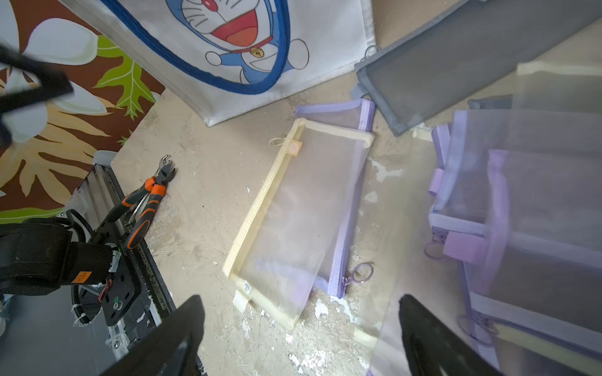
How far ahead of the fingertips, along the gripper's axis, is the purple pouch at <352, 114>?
24.0 cm
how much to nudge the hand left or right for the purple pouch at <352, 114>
7.0 cm to the right
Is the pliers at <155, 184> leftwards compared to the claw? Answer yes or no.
yes
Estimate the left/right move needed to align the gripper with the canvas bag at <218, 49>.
11.6 cm to the left
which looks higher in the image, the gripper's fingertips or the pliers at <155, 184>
the pliers at <155, 184>
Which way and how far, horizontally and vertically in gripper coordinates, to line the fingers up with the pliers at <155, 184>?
27.1 cm to the left; 8.3 cm down
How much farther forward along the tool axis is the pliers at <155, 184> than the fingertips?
28.8 cm
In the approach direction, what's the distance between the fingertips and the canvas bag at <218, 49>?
28.0 cm
